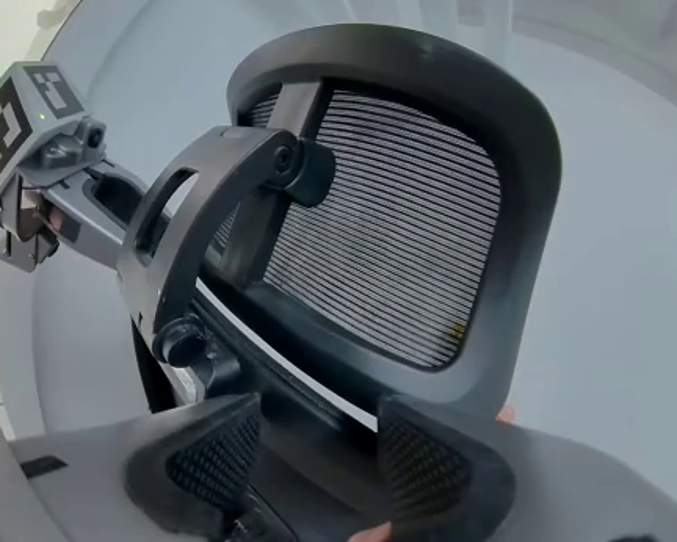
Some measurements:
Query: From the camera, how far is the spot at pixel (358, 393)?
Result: The scene depth at the spot at pixel (358, 393) is 93 mm.
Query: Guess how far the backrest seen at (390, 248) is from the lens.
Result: The distance between the camera and the backrest seen at (390, 248) comes out to 108 mm.
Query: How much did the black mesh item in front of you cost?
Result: I can't tell its price from the photo.
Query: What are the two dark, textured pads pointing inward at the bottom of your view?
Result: The gripper's fingertips.
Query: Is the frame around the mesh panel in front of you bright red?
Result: No, the frame around the mesh panel is black.
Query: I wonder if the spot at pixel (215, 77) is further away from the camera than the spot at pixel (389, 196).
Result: yes
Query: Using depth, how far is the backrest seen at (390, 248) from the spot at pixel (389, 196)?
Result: Between the backrest seen at (390, 248) and the spot at pixel (389, 196), the distance is 24 mm.
